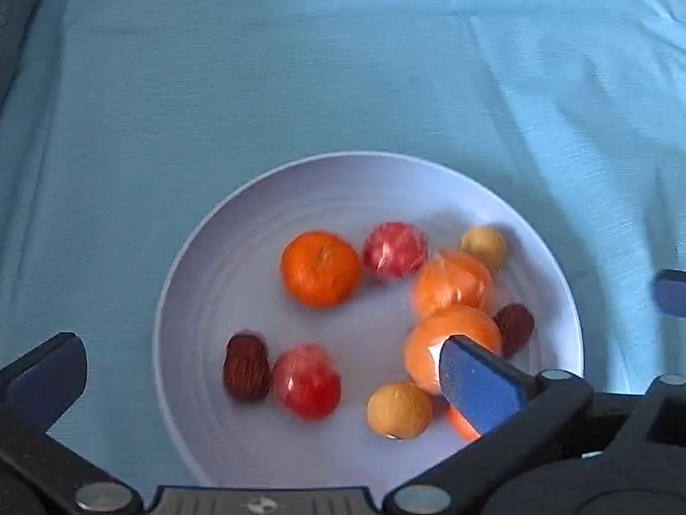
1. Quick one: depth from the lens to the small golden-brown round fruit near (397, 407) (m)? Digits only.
0.208
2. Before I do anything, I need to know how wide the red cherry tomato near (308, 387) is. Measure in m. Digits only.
0.028
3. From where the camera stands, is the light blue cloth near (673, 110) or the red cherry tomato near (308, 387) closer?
red cherry tomato
